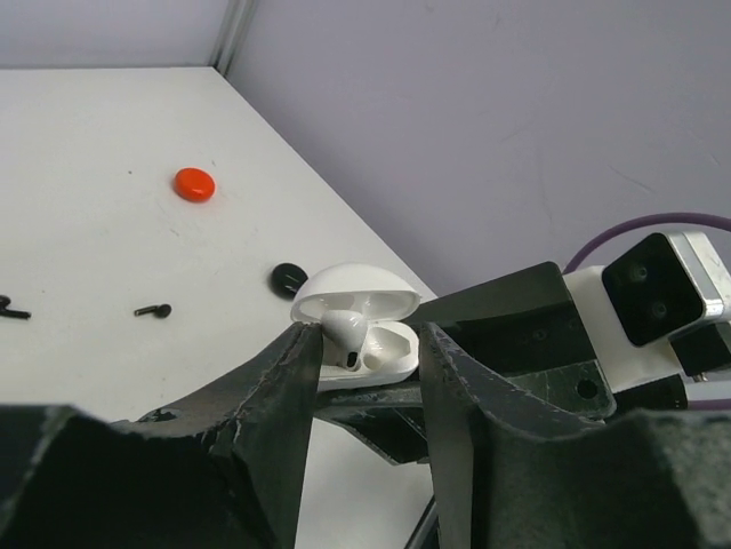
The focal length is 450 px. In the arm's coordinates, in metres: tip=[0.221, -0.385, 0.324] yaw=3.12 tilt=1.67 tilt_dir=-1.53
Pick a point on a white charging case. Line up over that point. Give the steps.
White charging case: at (363, 288)
Where the gripper would land: (361, 338)
Offset right in the image ≈ -0.005 m
Offset up in the image ≈ 0.011 m
Image right, in the arm's axes = (cos(yaw), sin(yaw)) = (cos(3.12), sin(3.12)) = (-1.000, 0.022)
Image up, in the arm's axes = (-sin(yaw), cos(yaw)) = (-0.022, -1.000)
Move = offset right × image right + offset up × image up = -0.005 × (-1.000, 0.022) + 0.011 × (-0.022, -1.000) = (0.005, -0.011) m
New position = tip + move = (0.221, -0.385) + (0.005, -0.011) = (0.226, -0.396) m
Length of the move = √(0.005² + (-0.011)²) = 0.012 m
Lined up to begin with (within 0.02 m)? 0.012 < 0.02, so yes
